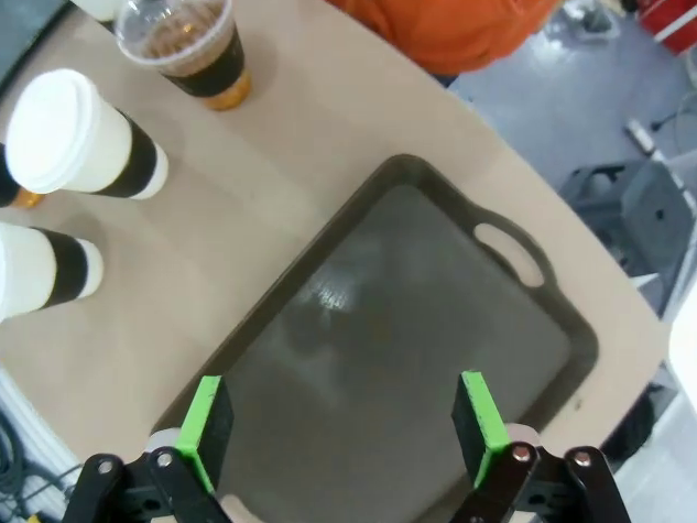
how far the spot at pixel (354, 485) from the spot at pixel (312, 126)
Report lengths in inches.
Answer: Looks like 14.3in.
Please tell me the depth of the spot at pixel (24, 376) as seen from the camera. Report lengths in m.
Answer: Looks like 0.369m.
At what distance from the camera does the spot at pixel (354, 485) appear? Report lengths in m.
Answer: Roughly 0.368m from the viewpoint.
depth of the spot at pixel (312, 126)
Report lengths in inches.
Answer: Somewhere near 14.6in.
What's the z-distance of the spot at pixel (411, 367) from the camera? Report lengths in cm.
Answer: The camera is 36.8cm from the spot at pixel (411, 367).
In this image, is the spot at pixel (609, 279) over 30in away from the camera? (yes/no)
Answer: No
